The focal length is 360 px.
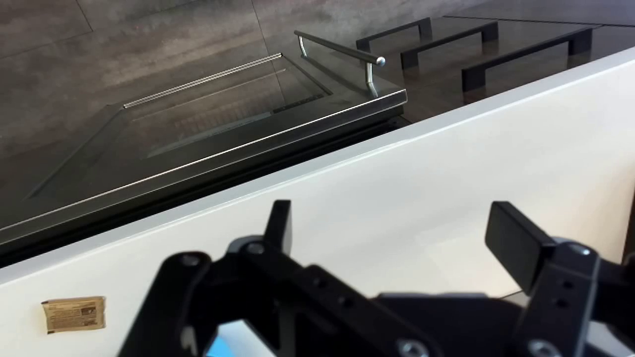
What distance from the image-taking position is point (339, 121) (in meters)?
0.46

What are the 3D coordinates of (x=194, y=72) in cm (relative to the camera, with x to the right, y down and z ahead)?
(-39.7, -34.0, 115.0)

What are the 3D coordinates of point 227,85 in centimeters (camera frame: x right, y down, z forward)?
(-24.8, -25.5, 97.9)

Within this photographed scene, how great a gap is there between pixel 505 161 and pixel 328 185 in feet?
0.62

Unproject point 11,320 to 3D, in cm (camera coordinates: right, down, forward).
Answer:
(-27.3, 12.5, 32.2)

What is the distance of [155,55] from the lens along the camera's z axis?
3.624 feet

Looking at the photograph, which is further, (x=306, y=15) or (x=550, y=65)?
(x=306, y=15)

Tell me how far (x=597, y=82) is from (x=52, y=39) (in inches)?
49.78

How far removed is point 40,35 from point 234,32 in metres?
0.53

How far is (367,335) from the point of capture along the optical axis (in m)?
0.07

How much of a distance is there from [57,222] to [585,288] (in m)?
0.50

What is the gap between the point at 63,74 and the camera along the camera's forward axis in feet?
3.52

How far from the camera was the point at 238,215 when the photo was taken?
1.091ft

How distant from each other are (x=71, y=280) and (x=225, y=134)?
9.98 inches

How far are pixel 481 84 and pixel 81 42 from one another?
42.61 inches

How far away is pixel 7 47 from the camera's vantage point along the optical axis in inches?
39.89

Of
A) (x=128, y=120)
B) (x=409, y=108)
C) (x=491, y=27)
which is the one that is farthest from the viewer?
(x=128, y=120)

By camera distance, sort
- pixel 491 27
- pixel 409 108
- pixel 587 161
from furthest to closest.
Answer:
pixel 491 27
pixel 409 108
pixel 587 161

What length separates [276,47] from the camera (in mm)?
1173

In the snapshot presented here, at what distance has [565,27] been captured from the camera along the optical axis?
71.0 cm

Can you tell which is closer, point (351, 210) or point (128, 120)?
point (351, 210)

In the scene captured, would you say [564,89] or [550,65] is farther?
[550,65]

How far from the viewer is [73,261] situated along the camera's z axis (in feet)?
1.03
